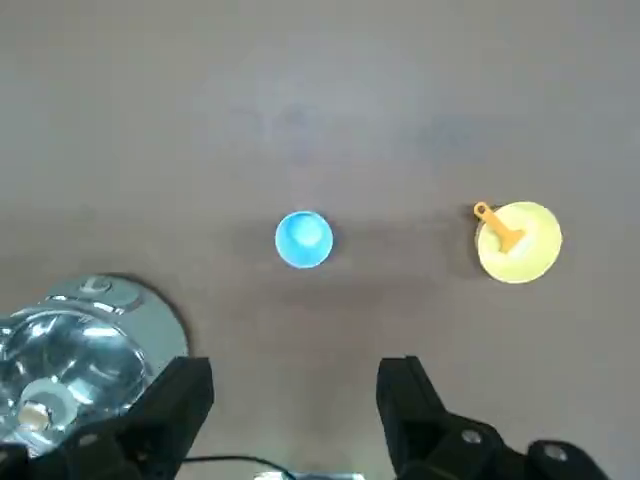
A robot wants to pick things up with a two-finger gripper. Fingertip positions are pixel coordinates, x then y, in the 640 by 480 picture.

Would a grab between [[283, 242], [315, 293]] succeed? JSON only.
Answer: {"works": false, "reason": "finger_hits_object"}

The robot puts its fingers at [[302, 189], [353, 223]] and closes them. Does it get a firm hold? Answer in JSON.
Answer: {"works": false, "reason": "misses"}

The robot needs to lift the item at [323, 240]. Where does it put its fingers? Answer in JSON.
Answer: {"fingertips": [[272, 233], [328, 259]]}

